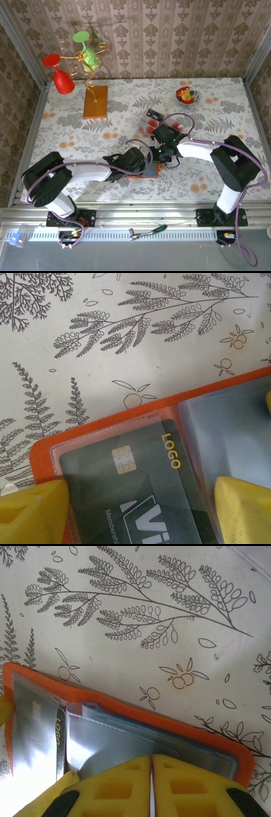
From this vantage point, how far off is the surface at (181, 676)? Tell me briefly.
About 8.6cm.

What's the camera depth reading for the surface at (159, 603)? Tell me briefly.
Estimated at 8.3cm.

depth from camera for the surface at (118, 759)
Tell me briefly.
10.2cm, roughly.

what depth is the surface at (144, 581) at
Tell me briefly.
Around 8.4cm.

Which is nearer to us in this shot, the surface at (60, 564) or the surface at (73, 793)? Answer in a sentence.
That's the surface at (73, 793).

Is the surface at (179, 652) less than 15cm from the camera?
Yes.

